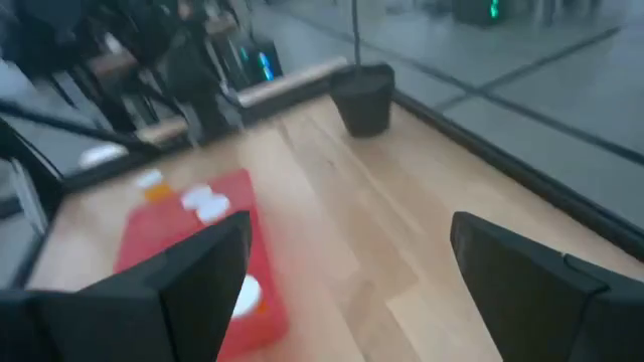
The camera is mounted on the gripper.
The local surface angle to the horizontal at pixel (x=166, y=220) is 89 deg.
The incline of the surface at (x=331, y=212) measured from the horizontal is 0 deg.
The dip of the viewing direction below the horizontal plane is 38 deg.
